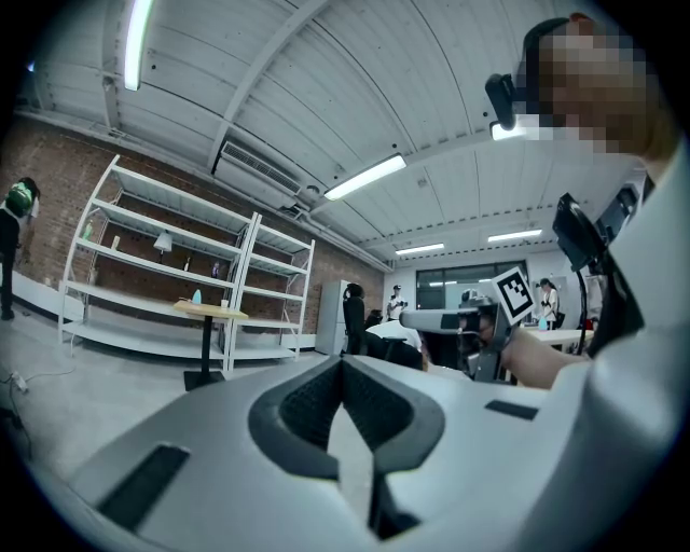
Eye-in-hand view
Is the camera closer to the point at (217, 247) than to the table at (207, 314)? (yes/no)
no
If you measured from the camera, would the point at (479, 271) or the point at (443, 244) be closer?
the point at (443, 244)
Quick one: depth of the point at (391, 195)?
approx. 2.66 m
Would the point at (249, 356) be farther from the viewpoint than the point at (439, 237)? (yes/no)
no
